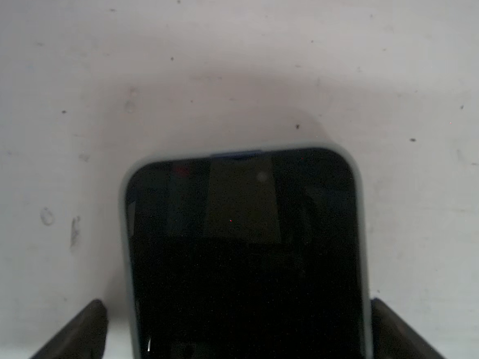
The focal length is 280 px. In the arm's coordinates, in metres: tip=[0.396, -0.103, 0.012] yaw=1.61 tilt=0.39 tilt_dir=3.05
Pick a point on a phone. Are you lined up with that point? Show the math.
Phone: pixel (231, 341)
Spot straight below the gripper: (231, 315)
Error right in the image: about 0.000 m
Error up in the image: about -0.002 m
Image right, in the arm's axes = (cos(yaw), sin(yaw)) = (cos(1.61), sin(1.61)) = (-0.039, 0.999)
Image up, in the arm's axes = (-sin(yaw), cos(yaw)) = (-0.999, -0.039)
Move = error right * image right + error up * image up = 0.000 * (-0.039, 0.999) + (-0.002) * (-0.999, -0.039) = (0.002, 0.000) m
Goal = tip + move = (0.396, -0.103) + (0.002, 0.000) = (0.398, -0.103) m
Length of the move = sqrt(0.002^2 + 0.000^2) = 0.002 m
Lined up (within 0.02 m)? 0.002 < 0.02, so yes
